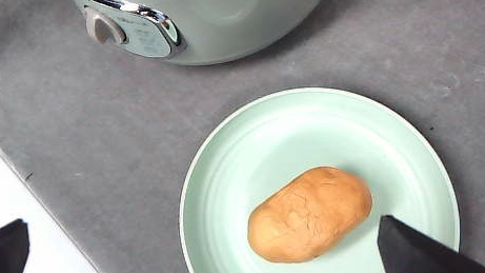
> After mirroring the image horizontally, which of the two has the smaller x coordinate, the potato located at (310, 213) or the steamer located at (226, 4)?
the potato
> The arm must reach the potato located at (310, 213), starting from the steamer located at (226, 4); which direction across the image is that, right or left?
right
